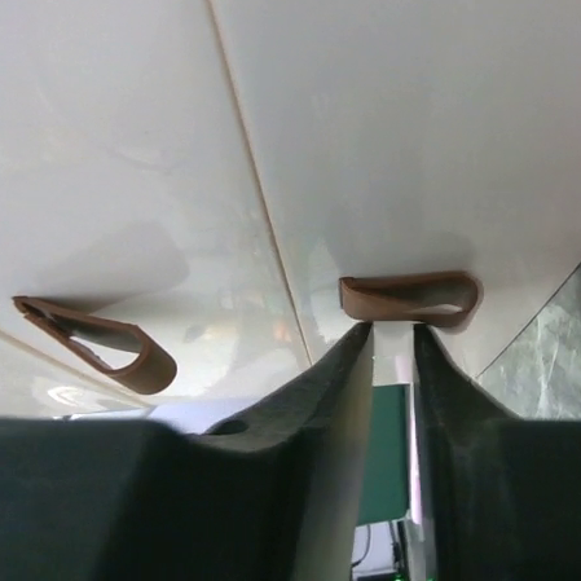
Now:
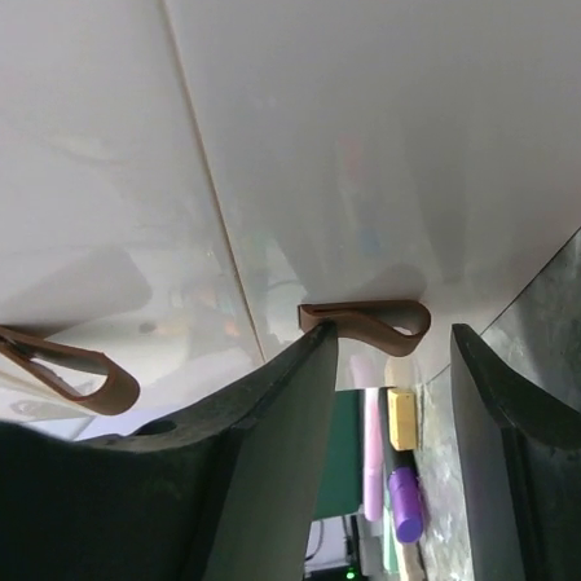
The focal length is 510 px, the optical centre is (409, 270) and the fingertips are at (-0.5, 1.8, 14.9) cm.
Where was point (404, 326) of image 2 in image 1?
[453, 303]
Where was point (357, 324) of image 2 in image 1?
[401, 303]
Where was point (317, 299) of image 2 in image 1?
[359, 273]
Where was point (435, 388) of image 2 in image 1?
[485, 379]
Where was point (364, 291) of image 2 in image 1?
[409, 264]
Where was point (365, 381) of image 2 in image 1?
[409, 374]
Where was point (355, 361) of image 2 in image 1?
[397, 352]
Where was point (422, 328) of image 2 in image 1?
[471, 303]
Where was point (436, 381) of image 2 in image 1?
[487, 372]
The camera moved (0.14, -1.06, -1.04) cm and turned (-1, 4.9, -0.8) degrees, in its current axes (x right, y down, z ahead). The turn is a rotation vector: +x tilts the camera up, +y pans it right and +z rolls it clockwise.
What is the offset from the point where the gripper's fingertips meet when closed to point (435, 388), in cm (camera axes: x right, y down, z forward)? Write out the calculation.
Match in image 1: (485, 379)
Lens distortion: small
Corrected for the turn = (485, 379) rotated by (1, -4.9, 0.8) degrees = (439, 370)
Disparity in y = 370 - 388 = -18 px
Pixels from centre = 370 - 270 = 100 px
Depth = (focal length * move down - pixels from centre * move ahead) / disparity = (510 * (-1.06) - 100 * (-1.04)) / (-18) = (-540.6 - (-104)) / (-18) = -436.6 / (-18) = 24.3 cm
Right of the camera = (x - centre x) * depth / focal length = (435 - 409) * 24.3 / 510 = 1.2 cm
Down from the camera = (y - centre y) * depth / focal length = (388 - 270) * 24.3 / 510 = 5.6 cm
From the fingertips = (right, down, depth) - fingertips = (1.2, 5.6, 24.3) - (-0.5, 1.8, 14.9) = (1.7, 3.8, 9.4) cm
Between the fingers? no
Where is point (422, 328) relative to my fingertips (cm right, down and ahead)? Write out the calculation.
Match in image 1: (471, 303)
Lens distortion: small
Corrected for the turn = (471, 303) rotated by (1, -4.9, 0.8) degrees = (427, 294)
Disparity in y = 294 - 328 = -34 px
Pixels from centre = 294 - 270 = 24 px
Depth = (focal length * move down - pixels from centre * move ahead) / disparity = (510 * (-1.06) - 24 * (-1.04)) / (-34) = (-540.6 - (-24.96)) / (-34) = -515.64 / (-34) = 15.2 cm
Right of the camera = (x - centre x) * depth / focal length = (422 - 409) * 15.2 / 510 = 0.4 cm
Down from the camera = (y - centre y) * depth / focal length = (328 - 270) * 15.2 / 510 = 1.7 cm
From the fingertips = (right, down, depth) - fingertips = (0.4, 1.7, 15.2) - (-0.5, 1.8, 14.9) = (0.9, -0.1, 0.3) cm
Between the fingers? yes
